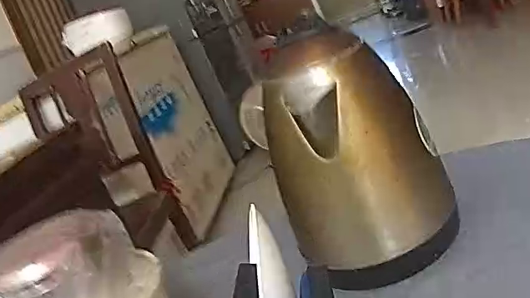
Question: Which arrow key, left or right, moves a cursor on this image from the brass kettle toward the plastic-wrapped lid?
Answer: left

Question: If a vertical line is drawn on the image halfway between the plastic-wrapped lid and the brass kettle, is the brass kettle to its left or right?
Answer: right

